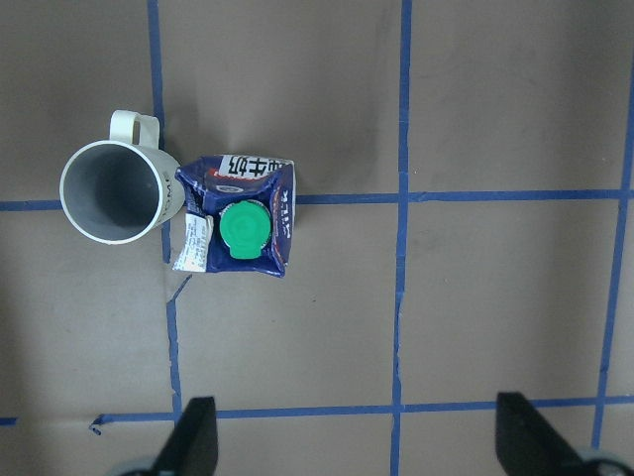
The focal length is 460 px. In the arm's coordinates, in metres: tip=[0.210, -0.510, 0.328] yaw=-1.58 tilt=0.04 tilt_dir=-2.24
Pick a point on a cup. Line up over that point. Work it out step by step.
Cup: pixel (120, 190)
Going straight down, the gripper lands at: (321, 256)
Gap right in the image ≈ -0.201 m
Gap up in the image ≈ 0.073 m
Image right, in the arm's axes = (cos(yaw), sin(yaw)) = (cos(-1.58), sin(-1.58)) = (-0.009, -1.000)
Image up, in the arm's axes = (-sin(yaw), cos(yaw)) = (1.000, -0.009)
Move = gap right × image right + gap up × image up = -0.201 × (-0.009, -1.000) + 0.073 × (1.000, -0.009) = (0.075, 0.200) m
Target = tip + move = (0.210, -0.510) + (0.075, 0.200) = (0.285, -0.310) m
Length of the move = √(0.075² + 0.200²) = 0.214 m
Lined up to begin with (within 0.02 m)? 0.214 ≥ 0.02, so no
